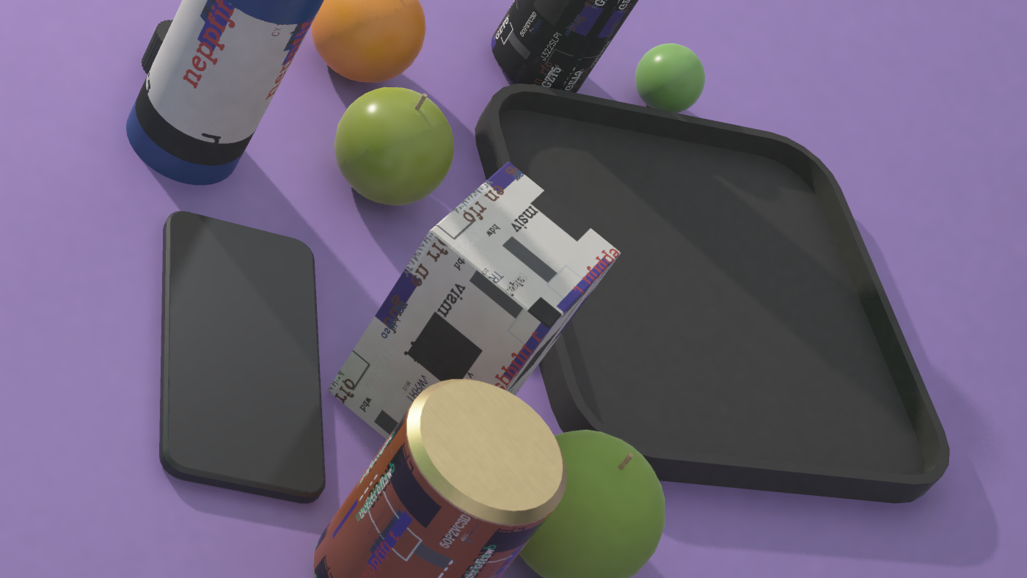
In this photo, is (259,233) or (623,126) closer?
(259,233)

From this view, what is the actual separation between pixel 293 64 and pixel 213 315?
0.695ft

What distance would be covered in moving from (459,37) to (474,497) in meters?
0.46

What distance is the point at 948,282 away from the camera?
1.28 metres

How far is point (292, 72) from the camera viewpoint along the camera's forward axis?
3.664 ft

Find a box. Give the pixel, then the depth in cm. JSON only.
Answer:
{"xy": [476, 300], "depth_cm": 90.4}

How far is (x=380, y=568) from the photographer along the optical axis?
33.67 inches

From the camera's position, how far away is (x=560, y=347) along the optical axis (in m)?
1.04

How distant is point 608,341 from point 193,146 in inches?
9.67

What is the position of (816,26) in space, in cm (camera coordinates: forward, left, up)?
(140.6, -21.0, 18.2)

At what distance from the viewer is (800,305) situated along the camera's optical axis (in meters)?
1.19

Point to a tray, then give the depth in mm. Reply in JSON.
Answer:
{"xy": [722, 304], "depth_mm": 1152}

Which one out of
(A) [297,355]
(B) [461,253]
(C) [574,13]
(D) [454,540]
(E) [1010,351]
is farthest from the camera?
(E) [1010,351]

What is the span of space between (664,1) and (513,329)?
0.49m

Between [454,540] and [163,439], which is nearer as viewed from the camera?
[454,540]

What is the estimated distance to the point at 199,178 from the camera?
3.352ft

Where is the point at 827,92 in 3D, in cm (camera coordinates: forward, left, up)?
(135.7, -21.0, 13.1)

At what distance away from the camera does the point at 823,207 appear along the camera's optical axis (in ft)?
4.13

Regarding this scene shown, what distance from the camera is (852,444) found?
1.12 metres
